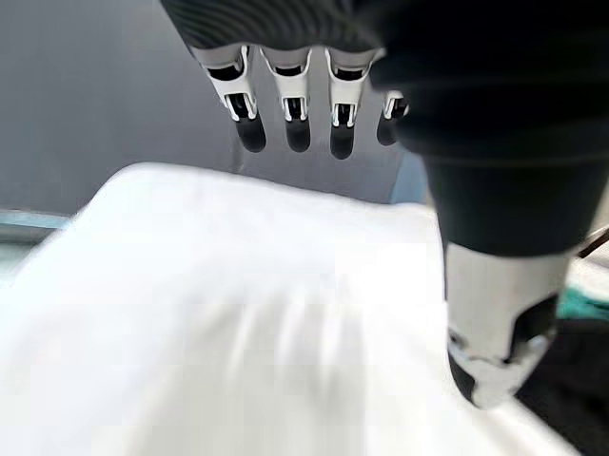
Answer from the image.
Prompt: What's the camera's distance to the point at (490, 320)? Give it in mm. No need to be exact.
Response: 80 mm

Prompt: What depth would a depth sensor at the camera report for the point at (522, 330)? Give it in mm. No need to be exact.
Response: 79 mm

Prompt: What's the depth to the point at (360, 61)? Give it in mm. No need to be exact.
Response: 127 mm

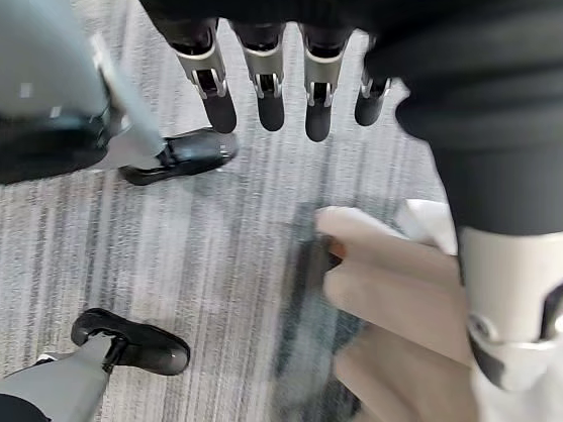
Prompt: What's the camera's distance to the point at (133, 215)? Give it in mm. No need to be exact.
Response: 572 mm

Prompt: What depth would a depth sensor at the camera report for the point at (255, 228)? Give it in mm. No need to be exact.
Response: 595 mm

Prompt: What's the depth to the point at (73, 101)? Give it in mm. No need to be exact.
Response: 193 mm

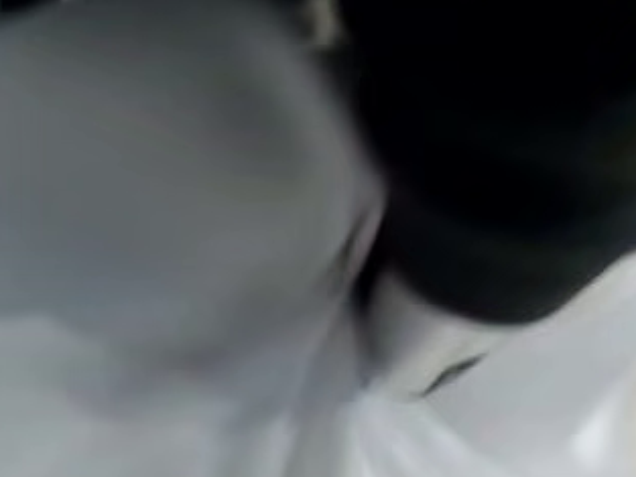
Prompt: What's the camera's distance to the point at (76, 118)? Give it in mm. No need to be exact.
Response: 81 mm

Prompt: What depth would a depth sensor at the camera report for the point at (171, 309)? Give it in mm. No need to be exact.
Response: 80 mm

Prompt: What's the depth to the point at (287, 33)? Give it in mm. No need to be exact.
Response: 84 mm

